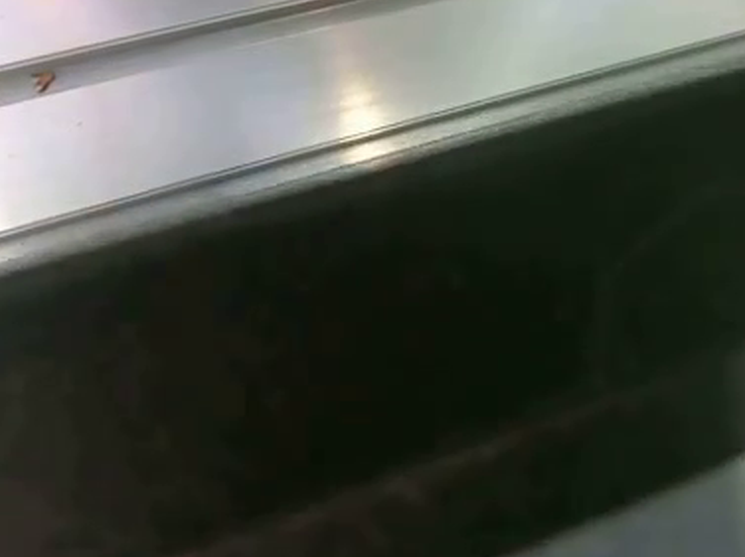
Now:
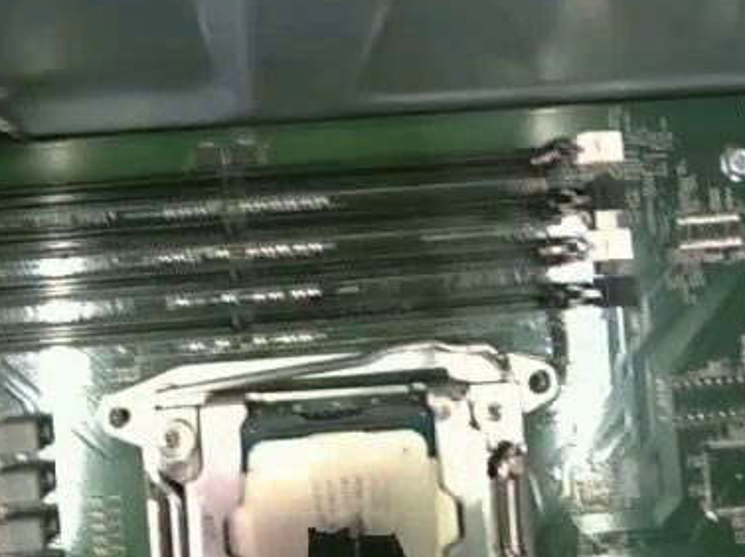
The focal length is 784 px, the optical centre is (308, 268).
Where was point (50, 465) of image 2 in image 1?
out of view
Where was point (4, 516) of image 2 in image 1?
out of view
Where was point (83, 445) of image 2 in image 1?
out of view
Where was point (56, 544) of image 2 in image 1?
out of view
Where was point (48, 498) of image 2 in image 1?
out of view
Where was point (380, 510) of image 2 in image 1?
out of view
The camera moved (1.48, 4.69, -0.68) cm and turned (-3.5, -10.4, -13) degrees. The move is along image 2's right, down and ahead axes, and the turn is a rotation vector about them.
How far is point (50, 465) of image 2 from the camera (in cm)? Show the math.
Match in image 1: out of view, so can't triangulate
Depth by eye ≈ 17.4 cm
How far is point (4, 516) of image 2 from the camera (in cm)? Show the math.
Match in image 1: out of view, so can't triangulate
Depth by eye ≈ 16.9 cm
